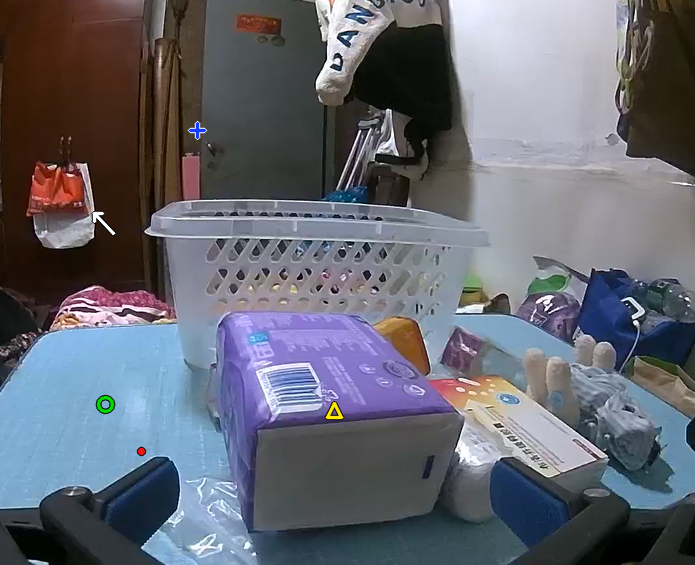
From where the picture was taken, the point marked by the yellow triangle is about 193 mm away.
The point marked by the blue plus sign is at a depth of 2679 mm.
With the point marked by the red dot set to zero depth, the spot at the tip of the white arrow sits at 2000 mm.
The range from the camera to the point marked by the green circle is 325 mm.
